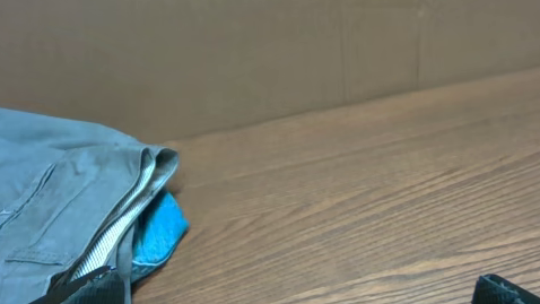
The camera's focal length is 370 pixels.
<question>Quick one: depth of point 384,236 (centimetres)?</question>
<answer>about 34.2cm</answer>
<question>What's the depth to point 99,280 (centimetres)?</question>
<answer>about 8.8cm</answer>
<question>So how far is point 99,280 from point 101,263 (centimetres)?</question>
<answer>about 24.0cm</answer>
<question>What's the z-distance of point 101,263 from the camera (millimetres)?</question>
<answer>about 301mm</answer>
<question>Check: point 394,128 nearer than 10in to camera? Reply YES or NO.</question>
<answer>NO</answer>
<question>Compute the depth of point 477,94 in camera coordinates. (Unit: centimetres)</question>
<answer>about 59.8cm</answer>
